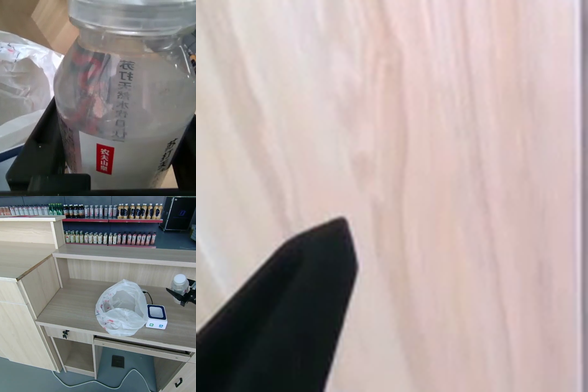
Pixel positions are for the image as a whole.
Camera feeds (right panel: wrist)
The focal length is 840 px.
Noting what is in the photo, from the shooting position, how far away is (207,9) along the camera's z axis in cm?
76.4

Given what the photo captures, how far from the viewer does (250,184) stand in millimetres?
899

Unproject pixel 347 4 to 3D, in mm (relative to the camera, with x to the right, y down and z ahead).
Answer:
(-29, -145, 691)

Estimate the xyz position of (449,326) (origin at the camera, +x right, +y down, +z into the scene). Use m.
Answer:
(0.063, 0.143, 0.922)

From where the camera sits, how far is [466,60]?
0.672 meters

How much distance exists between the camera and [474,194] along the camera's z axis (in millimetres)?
768

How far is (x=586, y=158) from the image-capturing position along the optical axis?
0.686m

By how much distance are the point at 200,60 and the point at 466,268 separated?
0.988ft

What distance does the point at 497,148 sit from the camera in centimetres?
71.9

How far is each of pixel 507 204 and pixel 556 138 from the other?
0.096 m

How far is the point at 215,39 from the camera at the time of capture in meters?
0.783

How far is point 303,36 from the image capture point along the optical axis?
736mm

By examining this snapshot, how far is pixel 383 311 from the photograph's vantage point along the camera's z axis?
0.955m

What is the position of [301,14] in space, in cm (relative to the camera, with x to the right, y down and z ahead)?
(-6.6, -14.2, 72.0)

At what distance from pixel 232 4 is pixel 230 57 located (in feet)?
0.187
